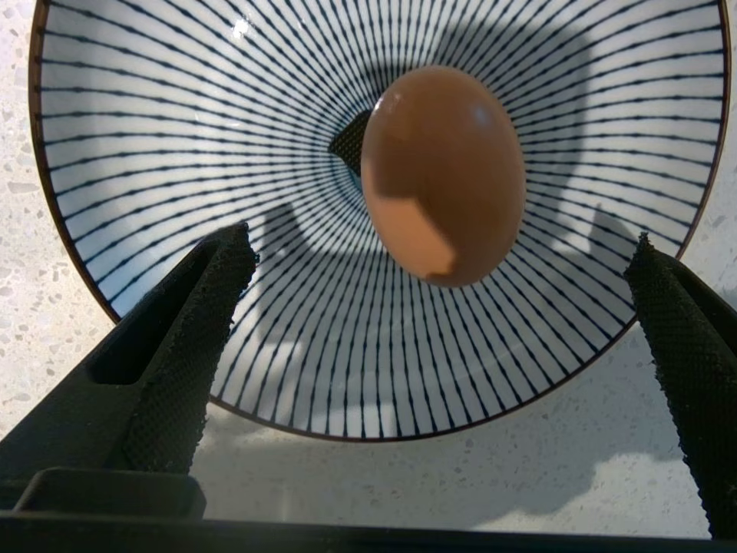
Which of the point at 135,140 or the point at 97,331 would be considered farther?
the point at 97,331

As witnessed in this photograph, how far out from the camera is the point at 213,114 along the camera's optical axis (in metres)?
0.134

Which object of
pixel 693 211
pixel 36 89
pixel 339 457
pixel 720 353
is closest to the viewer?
pixel 720 353

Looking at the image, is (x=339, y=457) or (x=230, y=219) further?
(x=339, y=457)

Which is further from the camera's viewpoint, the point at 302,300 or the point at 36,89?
the point at 302,300

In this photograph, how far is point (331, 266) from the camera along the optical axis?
0.160 metres

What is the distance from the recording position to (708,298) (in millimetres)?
97

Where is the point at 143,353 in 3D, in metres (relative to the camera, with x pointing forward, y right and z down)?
(0.090, -0.040, 0.014)

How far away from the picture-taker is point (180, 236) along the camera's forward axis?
5.59 inches

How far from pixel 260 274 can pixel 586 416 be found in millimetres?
148

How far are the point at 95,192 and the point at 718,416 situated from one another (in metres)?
0.144

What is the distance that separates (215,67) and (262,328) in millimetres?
80

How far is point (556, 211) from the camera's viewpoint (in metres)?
0.160

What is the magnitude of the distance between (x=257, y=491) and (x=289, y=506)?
0.64 inches

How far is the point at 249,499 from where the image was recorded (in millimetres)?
207

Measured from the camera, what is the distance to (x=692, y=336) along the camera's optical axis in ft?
0.306

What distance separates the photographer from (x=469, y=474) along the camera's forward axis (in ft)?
0.693

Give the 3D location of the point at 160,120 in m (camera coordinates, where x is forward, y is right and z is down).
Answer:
(0.128, -0.053, -0.040)

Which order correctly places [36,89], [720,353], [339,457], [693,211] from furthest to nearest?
[339,457]
[693,211]
[36,89]
[720,353]

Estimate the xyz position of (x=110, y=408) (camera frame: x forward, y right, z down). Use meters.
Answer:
(0.074, -0.038, 0.019)

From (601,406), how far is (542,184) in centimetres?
10.5

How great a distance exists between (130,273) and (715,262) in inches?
7.76

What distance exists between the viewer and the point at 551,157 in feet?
0.499
